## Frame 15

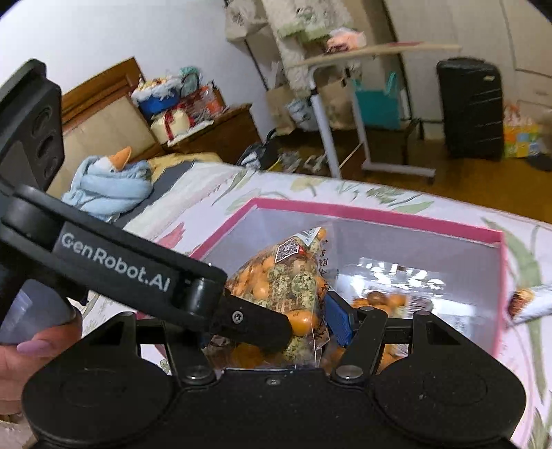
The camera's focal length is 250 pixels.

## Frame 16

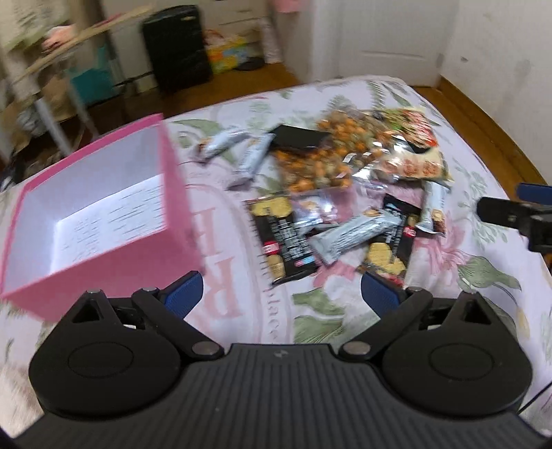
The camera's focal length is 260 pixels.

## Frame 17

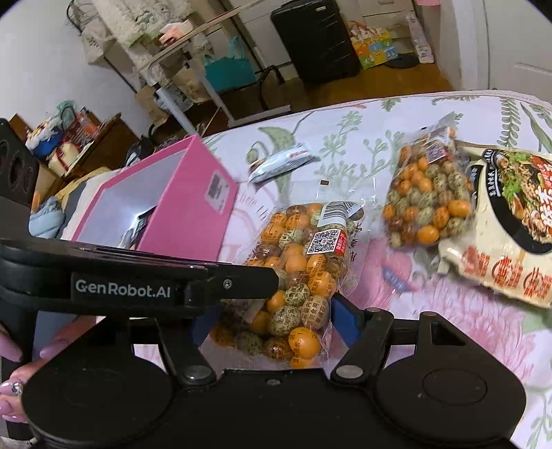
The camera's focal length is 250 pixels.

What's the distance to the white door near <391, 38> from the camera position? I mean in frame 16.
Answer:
~112.0 cm
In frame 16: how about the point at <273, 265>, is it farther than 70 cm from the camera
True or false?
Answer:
false
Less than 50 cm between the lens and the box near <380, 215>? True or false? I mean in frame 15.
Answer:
true
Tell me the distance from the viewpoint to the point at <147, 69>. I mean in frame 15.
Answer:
~105.4 cm
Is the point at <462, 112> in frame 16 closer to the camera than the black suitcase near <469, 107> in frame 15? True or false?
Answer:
false
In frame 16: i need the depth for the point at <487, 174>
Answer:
~38.5 cm
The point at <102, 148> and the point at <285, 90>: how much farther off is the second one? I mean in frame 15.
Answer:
~49.8 cm
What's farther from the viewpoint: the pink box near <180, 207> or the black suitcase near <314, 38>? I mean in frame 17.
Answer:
the black suitcase
